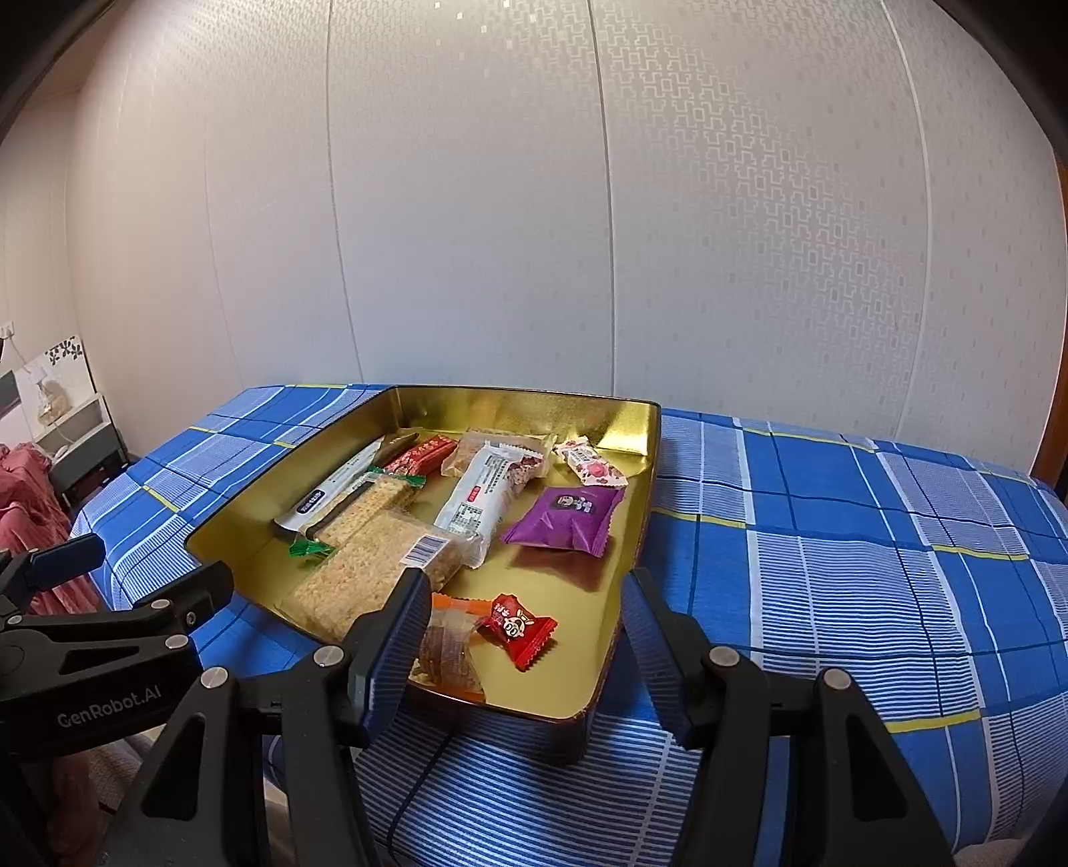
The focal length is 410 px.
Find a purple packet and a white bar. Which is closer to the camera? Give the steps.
Purple packet: at (565, 519), depth ≈ 23.7 cm
White bar: at (488, 493), depth ≈ 27.5 cm
Comparison: 23.7 < 27.5
Closer: purple packet
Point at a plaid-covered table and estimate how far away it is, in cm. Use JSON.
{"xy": [855, 534], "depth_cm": 23.4}
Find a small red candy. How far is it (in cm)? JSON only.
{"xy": [518, 627], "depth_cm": 19.2}
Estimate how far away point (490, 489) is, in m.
0.276
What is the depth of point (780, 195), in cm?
29.9
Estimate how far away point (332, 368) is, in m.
0.626
